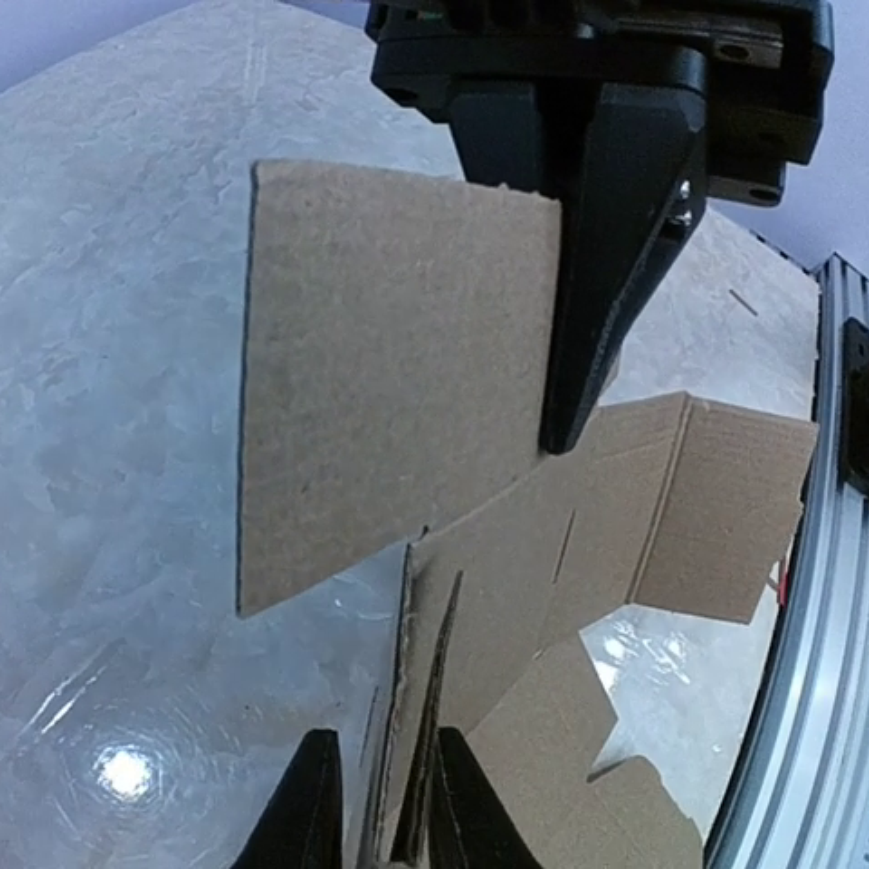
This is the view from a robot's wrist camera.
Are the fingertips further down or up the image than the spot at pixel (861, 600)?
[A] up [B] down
[B] down

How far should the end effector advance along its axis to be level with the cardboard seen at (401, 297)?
0.019 m

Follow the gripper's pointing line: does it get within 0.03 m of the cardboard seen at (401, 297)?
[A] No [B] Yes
[A] No

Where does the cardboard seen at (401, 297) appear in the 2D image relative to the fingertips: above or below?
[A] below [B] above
[B] above

